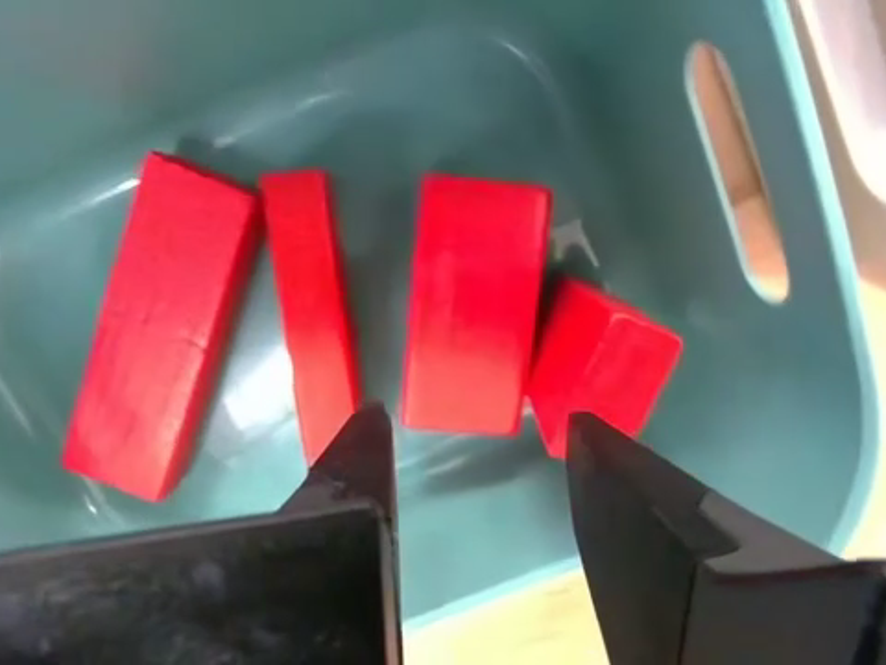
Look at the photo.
### how long the red bar located at x=191, y=233 is?
8.7 cm

### Between the teal bin located at x=384, y=91 and the red bar located at x=191, y=233, how far is it?
6.0 cm

### Depth to the red bar located at x=191, y=233, please.
14.7 cm

